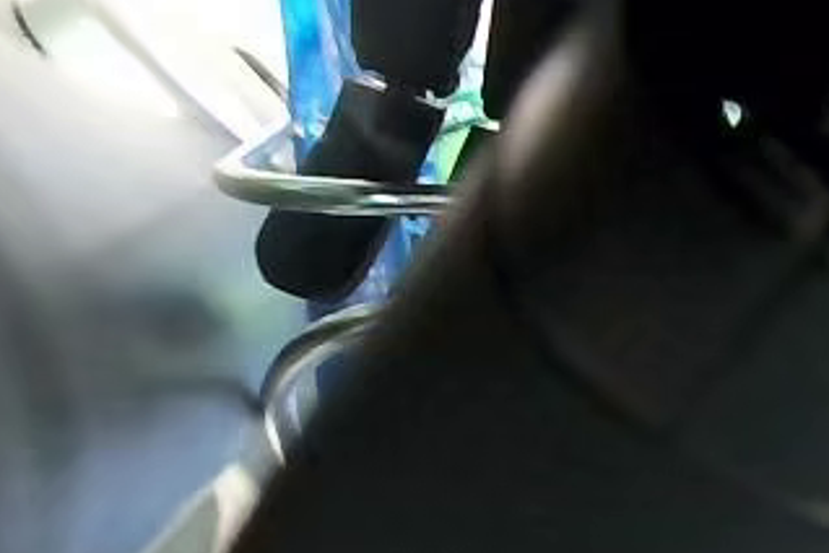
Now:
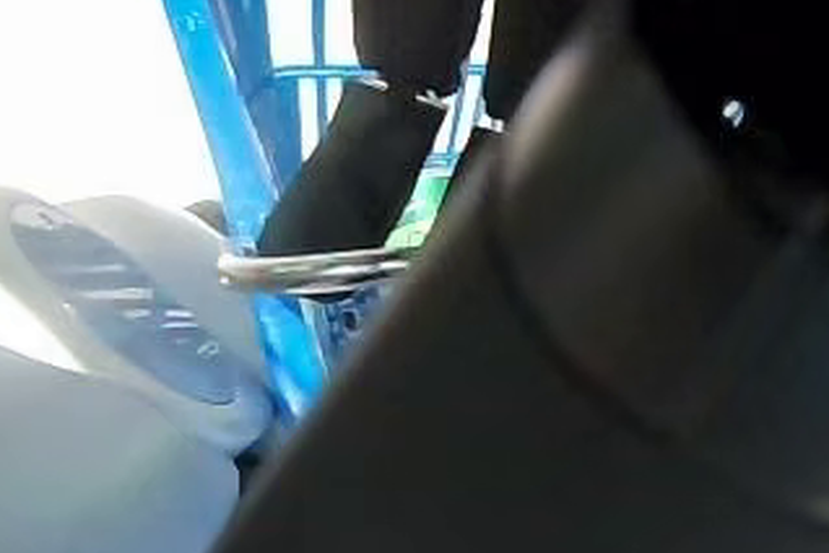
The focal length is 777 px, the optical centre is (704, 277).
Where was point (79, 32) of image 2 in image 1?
out of view
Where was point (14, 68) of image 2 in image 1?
out of view
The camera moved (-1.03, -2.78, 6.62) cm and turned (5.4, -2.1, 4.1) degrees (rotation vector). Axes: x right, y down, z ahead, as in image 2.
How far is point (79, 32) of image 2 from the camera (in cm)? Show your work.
In image 1: out of view, so can't triangulate
Depth: about 42.4 cm
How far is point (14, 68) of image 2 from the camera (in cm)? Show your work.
In image 1: out of view, so can't triangulate
Depth: about 41.3 cm
